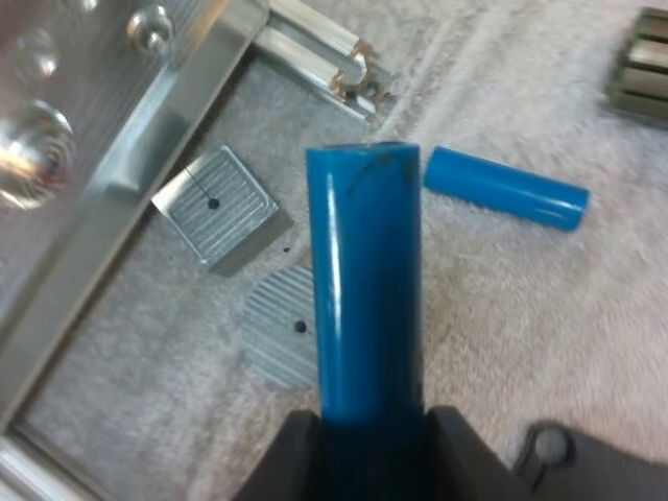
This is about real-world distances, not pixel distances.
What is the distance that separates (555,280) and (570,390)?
0.147 ft

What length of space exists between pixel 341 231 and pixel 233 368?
0.212 meters

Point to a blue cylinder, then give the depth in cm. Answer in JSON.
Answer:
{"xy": [367, 293], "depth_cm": 8.3}

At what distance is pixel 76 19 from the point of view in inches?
9.64

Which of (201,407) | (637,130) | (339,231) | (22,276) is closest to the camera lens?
(339,231)

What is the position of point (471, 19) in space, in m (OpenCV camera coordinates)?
(0.054, -0.105, 0.278)

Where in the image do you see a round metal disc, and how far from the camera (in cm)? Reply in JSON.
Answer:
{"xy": [273, 342], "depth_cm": 25.1}

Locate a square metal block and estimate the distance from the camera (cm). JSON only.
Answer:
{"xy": [216, 205], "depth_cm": 25.9}

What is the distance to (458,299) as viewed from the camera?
0.878 feet

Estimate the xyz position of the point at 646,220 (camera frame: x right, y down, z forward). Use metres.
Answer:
(0.120, -0.017, 0.258)

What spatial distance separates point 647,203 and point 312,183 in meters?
0.215

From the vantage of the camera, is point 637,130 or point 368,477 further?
point 637,130

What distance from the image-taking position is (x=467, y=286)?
26.8cm

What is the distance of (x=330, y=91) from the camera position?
0.267 meters

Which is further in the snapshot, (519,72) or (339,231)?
(519,72)

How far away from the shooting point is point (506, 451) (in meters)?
0.258

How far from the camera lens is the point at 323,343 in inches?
3.48

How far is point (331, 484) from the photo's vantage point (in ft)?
0.295

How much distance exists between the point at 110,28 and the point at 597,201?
20.3 centimetres

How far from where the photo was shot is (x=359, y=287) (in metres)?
0.083
